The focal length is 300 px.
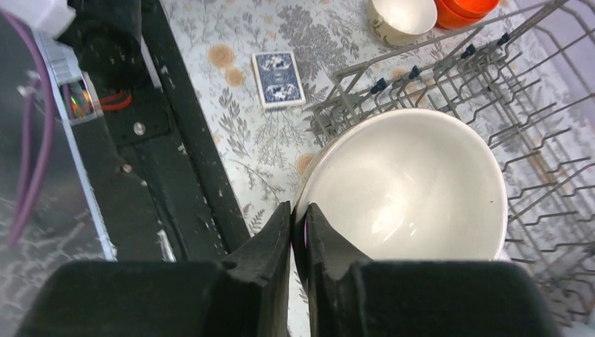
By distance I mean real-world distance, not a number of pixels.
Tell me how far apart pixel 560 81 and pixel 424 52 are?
1.037 ft

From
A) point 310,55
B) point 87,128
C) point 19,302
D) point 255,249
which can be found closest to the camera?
point 255,249

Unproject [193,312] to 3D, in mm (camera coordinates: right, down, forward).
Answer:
(-12, 15, 33)

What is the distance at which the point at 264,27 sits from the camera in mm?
488

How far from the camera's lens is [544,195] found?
519mm

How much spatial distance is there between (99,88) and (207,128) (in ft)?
0.475

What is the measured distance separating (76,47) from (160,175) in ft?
0.537

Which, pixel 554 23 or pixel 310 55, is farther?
pixel 554 23

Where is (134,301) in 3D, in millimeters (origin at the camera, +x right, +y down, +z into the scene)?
(-17, 14, 31)

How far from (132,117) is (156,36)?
14.0 cm

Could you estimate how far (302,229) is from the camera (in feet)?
0.446

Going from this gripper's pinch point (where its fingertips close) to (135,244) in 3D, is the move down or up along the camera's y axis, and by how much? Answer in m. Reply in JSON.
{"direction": "down", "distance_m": 0.069}

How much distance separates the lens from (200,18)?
467 mm

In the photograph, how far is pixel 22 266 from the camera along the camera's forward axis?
0.333 meters

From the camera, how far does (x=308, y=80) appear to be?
1.578 ft

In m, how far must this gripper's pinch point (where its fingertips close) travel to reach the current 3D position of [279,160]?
0.289

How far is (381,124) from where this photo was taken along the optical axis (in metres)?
0.149

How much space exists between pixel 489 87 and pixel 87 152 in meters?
0.651

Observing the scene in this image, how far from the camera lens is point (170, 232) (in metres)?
0.377

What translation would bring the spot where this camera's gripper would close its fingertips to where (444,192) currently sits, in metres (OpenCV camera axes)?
(0.084, -0.006, 0.026)

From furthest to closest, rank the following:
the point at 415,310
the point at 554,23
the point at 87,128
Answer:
the point at 554,23, the point at 87,128, the point at 415,310

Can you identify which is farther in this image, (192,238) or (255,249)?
(192,238)

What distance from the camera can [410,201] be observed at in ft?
0.595

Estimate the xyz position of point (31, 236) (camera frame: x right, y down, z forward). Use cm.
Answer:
(-30.6, 7.3, 34.2)

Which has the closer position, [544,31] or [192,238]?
[192,238]

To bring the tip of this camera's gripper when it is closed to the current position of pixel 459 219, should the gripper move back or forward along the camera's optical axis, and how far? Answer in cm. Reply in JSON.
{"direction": "forward", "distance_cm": 2.3}

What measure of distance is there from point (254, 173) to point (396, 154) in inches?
10.99
